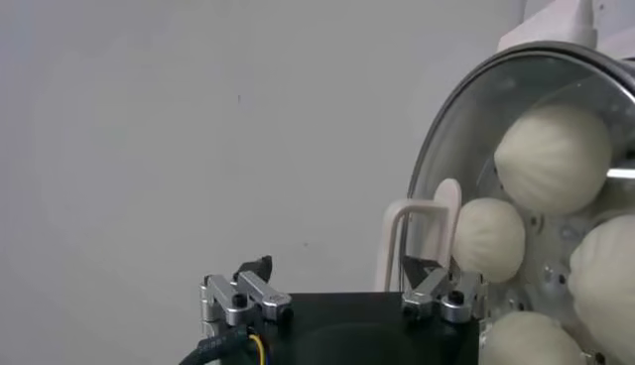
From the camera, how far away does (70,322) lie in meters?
0.542

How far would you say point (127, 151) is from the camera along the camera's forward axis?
52.5 cm

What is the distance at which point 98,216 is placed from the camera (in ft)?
1.744

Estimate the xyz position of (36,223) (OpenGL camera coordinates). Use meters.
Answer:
(-0.466, -0.062, -0.528)

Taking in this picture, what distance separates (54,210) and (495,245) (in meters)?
0.638

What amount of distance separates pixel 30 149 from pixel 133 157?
164mm

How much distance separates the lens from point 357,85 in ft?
1.756

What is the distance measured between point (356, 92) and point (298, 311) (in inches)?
17.23

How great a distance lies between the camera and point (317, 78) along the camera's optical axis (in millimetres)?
530

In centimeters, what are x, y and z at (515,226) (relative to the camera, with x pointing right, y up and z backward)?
(16.4, -3.5, -27.3)

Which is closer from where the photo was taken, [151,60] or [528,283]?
[528,283]

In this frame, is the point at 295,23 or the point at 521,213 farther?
the point at 295,23

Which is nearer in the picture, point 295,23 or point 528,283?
point 528,283

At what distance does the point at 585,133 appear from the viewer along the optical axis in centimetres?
21.3

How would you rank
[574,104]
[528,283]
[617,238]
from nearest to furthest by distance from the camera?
[617,238] < [574,104] < [528,283]

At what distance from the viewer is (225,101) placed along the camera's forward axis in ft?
1.719

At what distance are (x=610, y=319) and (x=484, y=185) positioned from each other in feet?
0.586

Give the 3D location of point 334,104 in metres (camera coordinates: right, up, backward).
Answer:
(0.023, 0.133, -0.535)

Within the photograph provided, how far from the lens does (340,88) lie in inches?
21.02

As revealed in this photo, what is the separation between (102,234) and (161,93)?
0.251 m

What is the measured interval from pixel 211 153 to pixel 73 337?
0.390m

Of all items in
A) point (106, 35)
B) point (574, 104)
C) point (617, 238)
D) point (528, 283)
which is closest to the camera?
point (617, 238)

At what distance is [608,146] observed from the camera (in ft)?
0.699
